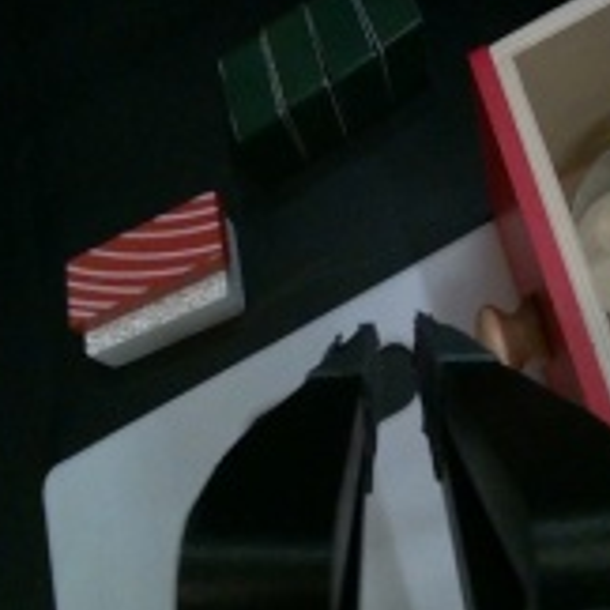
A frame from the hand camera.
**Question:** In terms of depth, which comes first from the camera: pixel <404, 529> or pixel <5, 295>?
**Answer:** pixel <404, 529>

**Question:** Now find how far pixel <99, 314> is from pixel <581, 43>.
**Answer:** 24.0 cm

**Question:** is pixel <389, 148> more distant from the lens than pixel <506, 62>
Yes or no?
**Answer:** yes

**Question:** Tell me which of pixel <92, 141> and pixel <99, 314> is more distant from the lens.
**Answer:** pixel <92, 141>

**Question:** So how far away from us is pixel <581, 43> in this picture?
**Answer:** 19.4 cm

